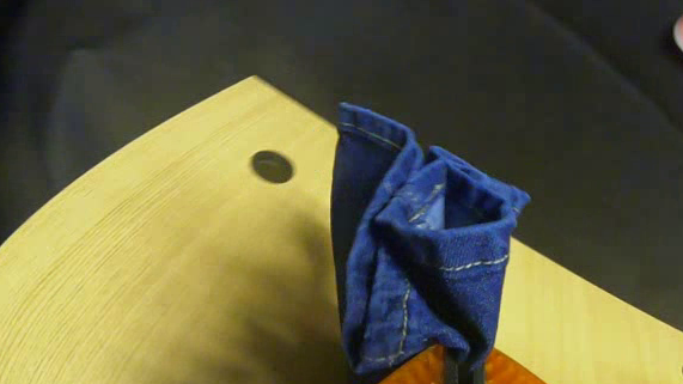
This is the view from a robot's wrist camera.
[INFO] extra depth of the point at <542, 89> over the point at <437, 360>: 26.3 cm
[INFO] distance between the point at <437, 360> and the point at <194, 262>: 27.9 cm
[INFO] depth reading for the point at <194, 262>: 33.7 cm
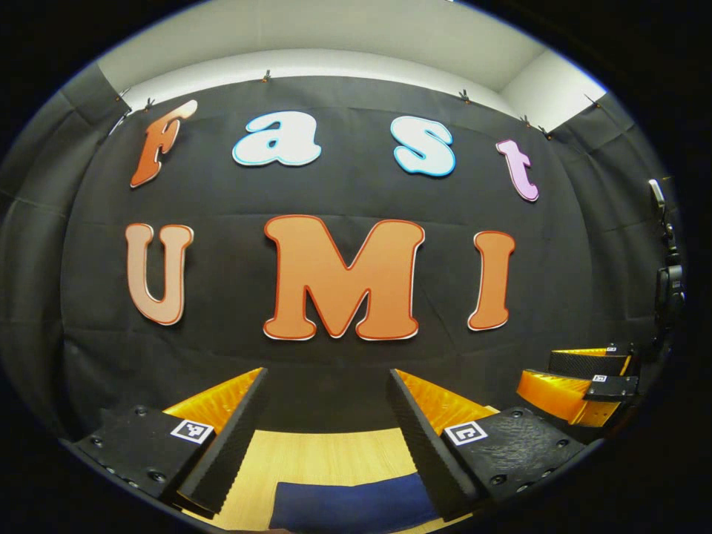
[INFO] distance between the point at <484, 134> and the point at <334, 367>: 87.4 cm
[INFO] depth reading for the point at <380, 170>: 52.7 cm
